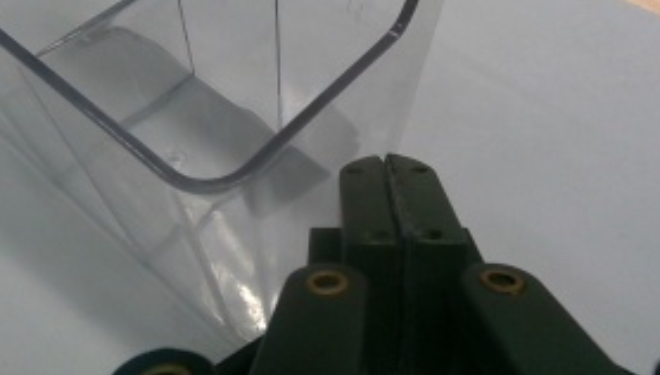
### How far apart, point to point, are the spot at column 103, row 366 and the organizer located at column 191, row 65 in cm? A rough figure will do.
11

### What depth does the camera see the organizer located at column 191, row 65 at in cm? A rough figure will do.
19

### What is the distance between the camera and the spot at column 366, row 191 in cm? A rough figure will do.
9

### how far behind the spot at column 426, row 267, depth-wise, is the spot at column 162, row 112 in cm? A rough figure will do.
10

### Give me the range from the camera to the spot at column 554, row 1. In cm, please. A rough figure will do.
22

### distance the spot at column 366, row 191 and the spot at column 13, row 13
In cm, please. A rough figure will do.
18

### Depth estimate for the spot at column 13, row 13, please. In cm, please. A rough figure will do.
20

